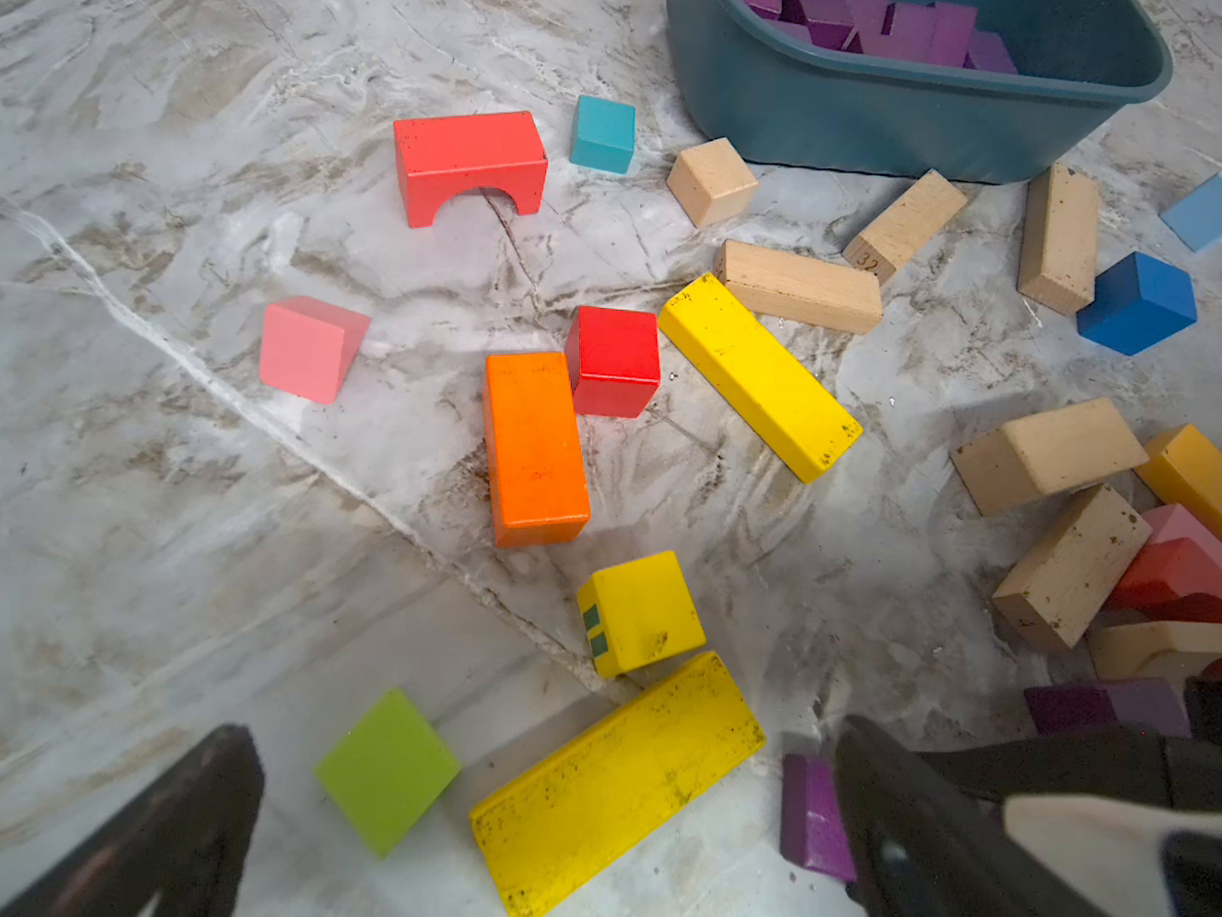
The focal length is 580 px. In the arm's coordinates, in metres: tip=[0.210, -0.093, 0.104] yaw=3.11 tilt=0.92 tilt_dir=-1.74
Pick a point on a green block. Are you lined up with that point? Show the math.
Green block: at (388, 769)
Where the gripper would land, going straight down: (494, 731)
Offset right in the image ≈ -0.030 m
Offset up in the image ≈ -0.009 m
Image right, in the arm's axes = (cos(yaw), sin(yaw)) = (cos(3.11), sin(3.11)) = (-1.000, 0.032)
Image up, in the arm's axes = (-sin(yaw), cos(yaw)) = (-0.032, -1.000)
Move = offset right × image right + offset up × image up = -0.030 × (-1.000, 0.032) + (-0.009) × (-0.032, -1.000) = (0.030, 0.008) m
New position = tip + move = (0.210, -0.093) + (0.030, 0.008) = (0.240, -0.085) m
Length of the move = √(0.030² + 0.008²) = 0.031 m
Lined up (within 0.02 m)? 0.031 ≥ 0.02, so no
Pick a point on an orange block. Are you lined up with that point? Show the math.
Orange block: at (536, 463)
Where the gripper would land, going straight down: (494, 731)
Offset right in the image ≈ 0.007 m
Offset up in the image ≈ 0.071 m
Image right, in the arm's axes = (cos(yaw), sin(yaw)) = (cos(3.11), sin(3.11)) = (-1.000, 0.032)
Image up, in the arm's axes = (-sin(yaw), cos(yaw)) = (-0.032, -1.000)
Move = offset right × image right + offset up × image up = 0.007 × (-1.000, 0.032) + 0.071 × (-0.032, -1.000) = (-0.009, -0.071) m
New position = tip + move = (0.210, -0.093) + (-0.009, -0.071) = (0.201, -0.164) m
Length of the move = √((-0.009)² + (-0.071)²) = 0.072 m
Lined up (within 0.02 m)? 0.072 ≥ 0.02, so no
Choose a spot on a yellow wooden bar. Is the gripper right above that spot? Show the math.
Yellow wooden bar: at (1190, 474)
Where the gripper would land, going straight down: (494, 731)
Offset right in the image ≈ 0.296 m
Offset up in the image ≈ 0.091 m
Image right, in the arm's axes = (cos(yaw), sin(yaw)) = (cos(3.11), sin(3.11)) = (-1.000, 0.032)
Image up, in the arm's axes = (-sin(yaw), cos(yaw)) = (-0.032, -1.000)
Move = offset right × image right + offset up × image up = 0.296 × (-1.000, 0.032) + 0.091 × (-0.032, -1.000) = (-0.299, -0.082) m
New position = tip + move = (0.210, -0.093) + (-0.299, -0.082) = (-0.089, -0.175) m
Length of the move = √((-0.299)² + (-0.082)²) = 0.310 m
Lined up (within 0.02 m)? 0.310 ≥ 0.02, so no
